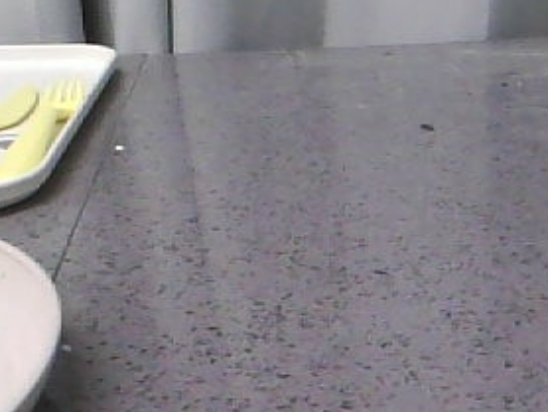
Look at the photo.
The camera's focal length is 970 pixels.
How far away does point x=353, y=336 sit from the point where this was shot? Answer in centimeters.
Close to 32.2 cm.
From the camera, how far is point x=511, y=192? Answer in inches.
Approximately 17.1 in.
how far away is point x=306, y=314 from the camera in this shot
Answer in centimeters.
About 33.8 cm.
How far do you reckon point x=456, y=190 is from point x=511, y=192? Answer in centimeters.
They're about 2.4 cm apart.
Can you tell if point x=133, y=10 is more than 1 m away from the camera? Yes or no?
No.
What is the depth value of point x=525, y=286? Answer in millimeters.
The camera is 351 mm from point x=525, y=286.
